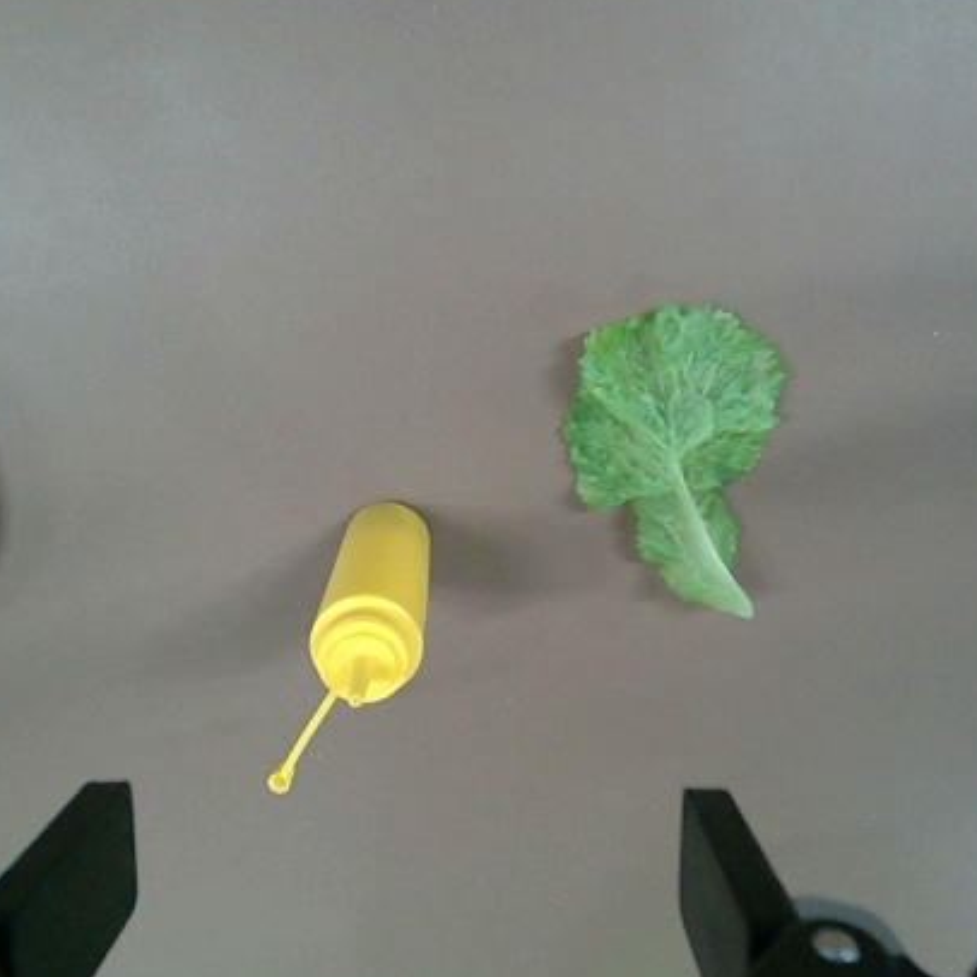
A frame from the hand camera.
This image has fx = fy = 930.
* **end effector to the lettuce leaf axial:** 32.8 cm
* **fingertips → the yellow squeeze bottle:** 23.0 cm
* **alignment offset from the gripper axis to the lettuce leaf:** Right 11.6 cm, up 4.1 cm
